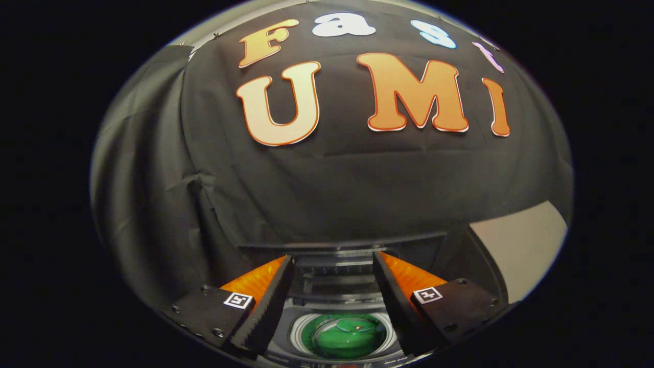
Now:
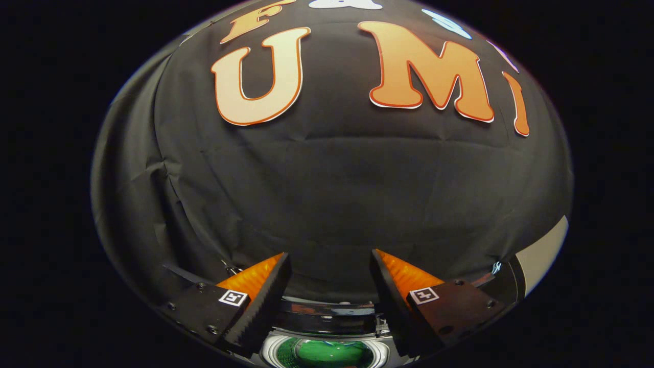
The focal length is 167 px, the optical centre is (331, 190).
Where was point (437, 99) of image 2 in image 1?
[417, 119]
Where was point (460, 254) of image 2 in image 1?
[457, 245]
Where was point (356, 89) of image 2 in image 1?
[358, 117]
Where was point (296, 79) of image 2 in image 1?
[314, 110]
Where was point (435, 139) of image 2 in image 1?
[418, 151]
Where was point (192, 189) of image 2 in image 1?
[224, 197]
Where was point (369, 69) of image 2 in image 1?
[366, 100]
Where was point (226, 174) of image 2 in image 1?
[256, 184]
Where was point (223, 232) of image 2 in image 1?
[249, 234]
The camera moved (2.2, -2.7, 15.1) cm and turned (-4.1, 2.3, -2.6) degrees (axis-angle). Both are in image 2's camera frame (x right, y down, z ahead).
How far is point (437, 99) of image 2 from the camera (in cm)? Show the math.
Match in image 1: (417, 119)
Lens distortion: too large to triangulate
Depth by eye: about 27.7 cm
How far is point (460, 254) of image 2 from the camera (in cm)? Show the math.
Match in image 1: (457, 245)
Lens distortion: too large to triangulate
Depth by eye: about 52.9 cm
